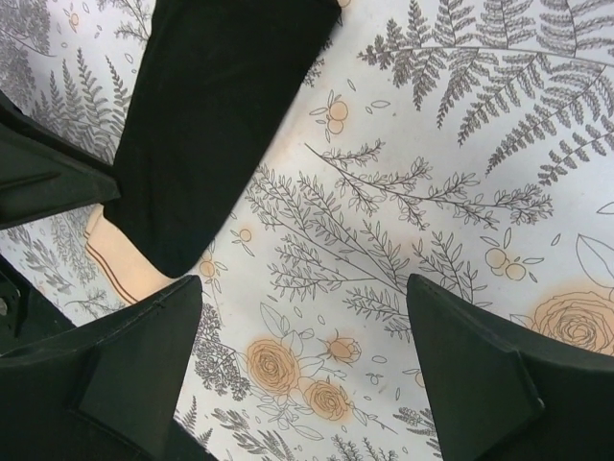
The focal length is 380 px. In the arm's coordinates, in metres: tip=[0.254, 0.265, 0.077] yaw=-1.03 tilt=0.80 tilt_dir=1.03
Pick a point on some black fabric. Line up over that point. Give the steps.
Black fabric: at (224, 66)
Where the gripper would land: (356, 250)
Offset right in the image ≈ -0.066 m
Offset up in the image ≈ 0.097 m
Image right, in the arm's axes = (cos(yaw), sin(yaw)) = (cos(-1.03), sin(-1.03)) = (0.515, -0.857)
Image up, in the arm's axes = (-sin(yaw), cos(yaw)) = (0.857, 0.515)
Move = offset right × image right + offset up × image up = -0.066 × (0.515, -0.857) + 0.097 × (0.857, 0.515) = (0.049, 0.107) m
Target = tip + move = (0.254, 0.265) + (0.049, 0.107) = (0.303, 0.372) m
Length of the move = √(0.049² + 0.107²) = 0.118 m
Lined up before the move (within 0.02 m)? 0.118 ≥ 0.02, so no
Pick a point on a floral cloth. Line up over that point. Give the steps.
Floral cloth: at (442, 148)
Where the gripper would land: (356, 250)
Offset right in the image ≈ 0.041 m
Offset up in the image ≈ 0.053 m
Image right, in the arm's axes = (cos(yaw), sin(yaw)) = (cos(-1.03), sin(-1.03)) = (0.515, -0.857)
Image up, in the arm's axes = (-sin(yaw), cos(yaw)) = (0.857, 0.515)
Move = offset right × image right + offset up × image up = 0.041 × (0.515, -0.857) + 0.053 × (0.857, 0.515) = (0.067, -0.008) m
Target = tip + move = (0.254, 0.265) + (0.067, -0.008) = (0.321, 0.257) m
Length of the move = √(0.067² + (-0.008)²) = 0.067 m
Lined up before the move (within 0.02 m)? 0.067 ≥ 0.02, so no
